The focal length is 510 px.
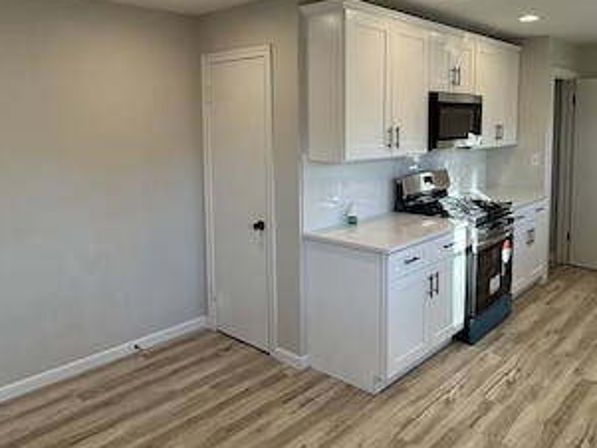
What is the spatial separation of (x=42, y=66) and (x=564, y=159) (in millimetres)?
5162

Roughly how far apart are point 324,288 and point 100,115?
188 cm

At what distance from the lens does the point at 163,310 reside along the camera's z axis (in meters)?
3.98

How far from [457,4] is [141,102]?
7.76 feet

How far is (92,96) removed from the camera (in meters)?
3.33

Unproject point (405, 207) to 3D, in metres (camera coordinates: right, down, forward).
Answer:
(0.87, -0.16, 4.11)

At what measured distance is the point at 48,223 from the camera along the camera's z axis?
3291 millimetres

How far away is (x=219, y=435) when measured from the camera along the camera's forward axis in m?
2.91

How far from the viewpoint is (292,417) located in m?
3.05

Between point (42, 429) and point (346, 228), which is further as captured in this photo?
point (346, 228)

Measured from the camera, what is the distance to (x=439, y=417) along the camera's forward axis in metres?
3.01

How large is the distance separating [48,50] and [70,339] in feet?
6.11

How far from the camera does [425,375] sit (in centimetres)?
346

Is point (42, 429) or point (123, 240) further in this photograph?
point (123, 240)

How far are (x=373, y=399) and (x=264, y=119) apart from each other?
1.90 metres

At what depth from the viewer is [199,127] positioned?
3.94 meters

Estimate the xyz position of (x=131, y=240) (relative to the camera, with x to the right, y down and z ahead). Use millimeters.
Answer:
(-1177, 92, 3706)

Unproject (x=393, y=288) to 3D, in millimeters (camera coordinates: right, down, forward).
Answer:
(573, 362, 3118)

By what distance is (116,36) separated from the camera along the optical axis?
11.1ft

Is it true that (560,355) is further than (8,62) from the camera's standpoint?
Yes

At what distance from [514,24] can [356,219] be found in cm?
232
